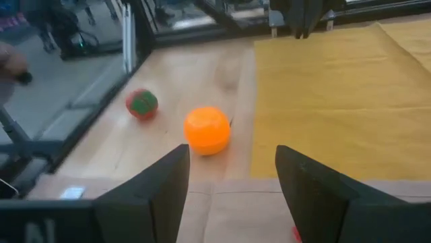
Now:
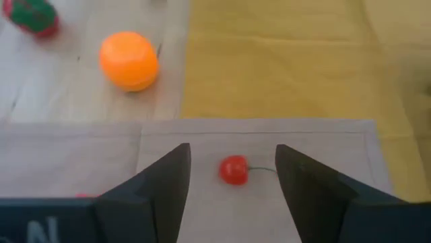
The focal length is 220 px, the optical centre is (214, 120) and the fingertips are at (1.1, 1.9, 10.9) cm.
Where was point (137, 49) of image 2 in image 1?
[214, 117]
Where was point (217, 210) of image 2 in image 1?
out of view
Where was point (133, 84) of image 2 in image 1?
[207, 146]
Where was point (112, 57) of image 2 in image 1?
[193, 123]
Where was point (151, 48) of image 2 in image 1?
[224, 118]
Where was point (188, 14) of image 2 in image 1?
[255, 95]
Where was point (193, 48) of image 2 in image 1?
[260, 120]
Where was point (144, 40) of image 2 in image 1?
[219, 112]
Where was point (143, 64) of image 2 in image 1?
[218, 129]
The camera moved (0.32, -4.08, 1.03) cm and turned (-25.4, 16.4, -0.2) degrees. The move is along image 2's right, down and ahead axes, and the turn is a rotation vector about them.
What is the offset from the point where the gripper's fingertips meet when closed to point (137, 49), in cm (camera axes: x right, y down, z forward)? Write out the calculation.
Same point in image 1: (214, 117)
Lens distortion: small
Corrected for the turn = (214, 117) rotated by (25.4, -16.4, 0.2) degrees = (144, 8)
Shift in y = 8 - 49 = -41 px
Pixels from centre = 8 - 120 = -112 px
Depth = (focal length × move down - pixels from centre × move ahead) / shift = (220 × (-4.08) - (-112) × 1.03) / (-41) = (-897.6 - (-115.36)) / (-41) = -782.24 / (-41) = 19.1 cm
Right of the camera = (x - centre x) × depth / focal length = (137 - 214) × 19.1 / 220 = -6.7 cm
Down from the camera = (y - centre y) × depth / focal length = (49 - 120) × 19.1 / 220 = -6.2 cm
From the fingertips = (right, down, depth) - fingertips = (-6.7, -6.2, 19.1) - (1.1, 1.9, 10.9) = (-7.8, -8.1, 8.2) cm
Between the fingers? no
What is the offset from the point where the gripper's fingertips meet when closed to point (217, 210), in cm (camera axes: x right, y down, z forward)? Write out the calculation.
Same point in image 1: out of view, so can't triangulate
Estimated depth ≈ 18.8 cm
Right of the camera = (x - centre x) × depth / focal length = (217 - 214) × 18.8 / 220 = 0.3 cm
Down from the camera = (y - centre y) × depth / focal length = (210 - 120) × 18.8 / 220 = 7.7 cm
From the fingertips = (right, down, depth) - fingertips = (0.3, 7.7, 18.8) - (1.1, 1.9, 10.9) = (-0.8, 5.8, 7.9) cm
Between the fingers? no
